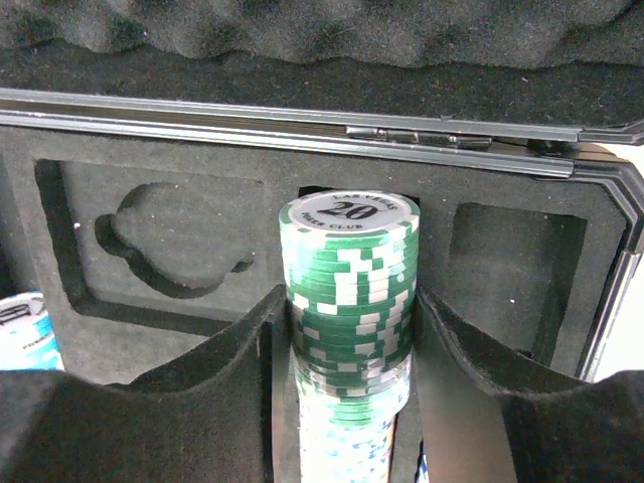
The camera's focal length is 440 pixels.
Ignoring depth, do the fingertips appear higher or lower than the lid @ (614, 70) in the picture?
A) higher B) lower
B) lower
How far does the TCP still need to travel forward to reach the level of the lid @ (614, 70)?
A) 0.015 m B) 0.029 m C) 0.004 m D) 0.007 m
B) 0.029 m
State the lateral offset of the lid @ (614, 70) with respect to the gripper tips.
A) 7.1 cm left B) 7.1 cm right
B) 7.1 cm right
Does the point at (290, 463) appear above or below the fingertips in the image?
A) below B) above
A) below
